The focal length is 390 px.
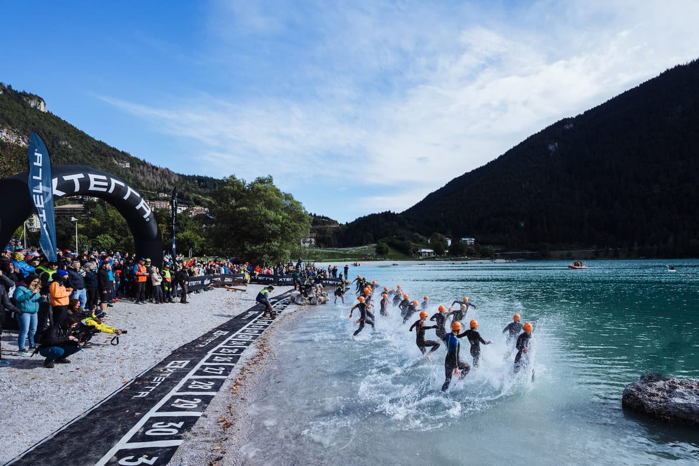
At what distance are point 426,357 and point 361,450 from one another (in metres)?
7.53

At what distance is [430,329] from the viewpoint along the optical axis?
22078 millimetres

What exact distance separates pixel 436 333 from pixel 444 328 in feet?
1.23

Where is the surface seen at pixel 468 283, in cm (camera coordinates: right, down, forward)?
(2001, 851, 6650)

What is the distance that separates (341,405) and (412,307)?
450 inches

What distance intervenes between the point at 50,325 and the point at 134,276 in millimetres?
11208

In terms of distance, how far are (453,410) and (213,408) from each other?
621cm

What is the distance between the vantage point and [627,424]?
9.79 m

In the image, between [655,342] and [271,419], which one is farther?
[655,342]

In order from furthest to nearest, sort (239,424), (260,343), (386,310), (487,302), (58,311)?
(487,302) > (386,310) > (260,343) > (58,311) > (239,424)

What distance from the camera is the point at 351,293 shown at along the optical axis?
153 feet

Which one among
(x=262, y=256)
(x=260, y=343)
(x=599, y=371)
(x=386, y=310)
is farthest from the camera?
(x=262, y=256)

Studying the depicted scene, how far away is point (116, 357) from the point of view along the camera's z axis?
12945 mm

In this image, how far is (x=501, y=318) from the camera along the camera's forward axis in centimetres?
2827

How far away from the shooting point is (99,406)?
359 inches

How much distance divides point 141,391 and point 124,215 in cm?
1484

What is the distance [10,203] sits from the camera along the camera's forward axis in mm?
12844

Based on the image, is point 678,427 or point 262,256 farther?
point 262,256

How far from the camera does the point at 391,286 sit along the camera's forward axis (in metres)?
62.4

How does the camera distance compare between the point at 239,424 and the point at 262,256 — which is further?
the point at 262,256

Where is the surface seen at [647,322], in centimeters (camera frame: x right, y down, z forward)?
(1970, 595, 2605)

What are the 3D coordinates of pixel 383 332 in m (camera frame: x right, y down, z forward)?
(1.89, 5.51, 21.86)

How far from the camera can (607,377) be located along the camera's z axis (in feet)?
45.7
